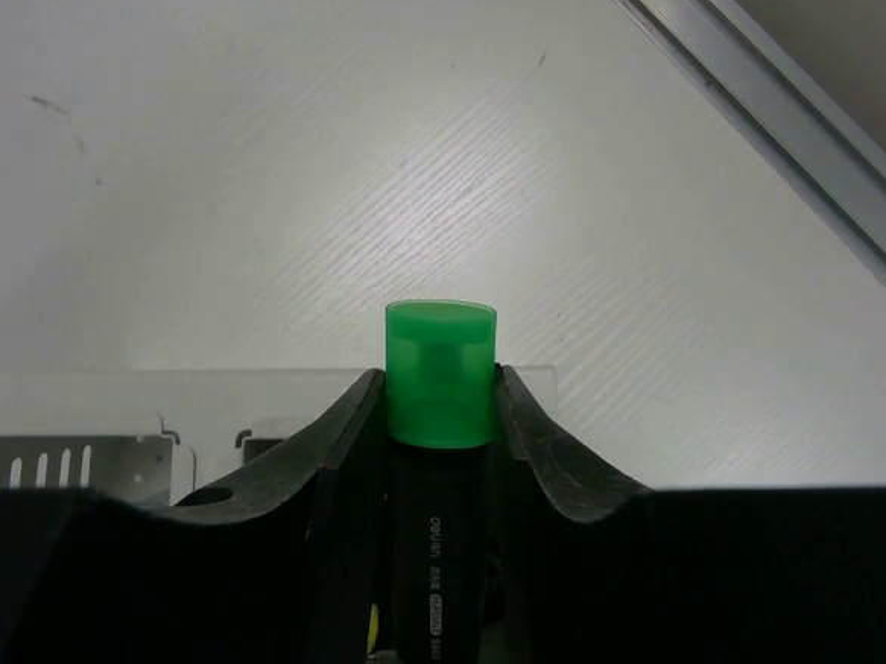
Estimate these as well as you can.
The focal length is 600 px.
**How far off are the gripper fingertips from the green highlighter at [438, 341]? Tell me briefly.**
1.7 centimetres away.

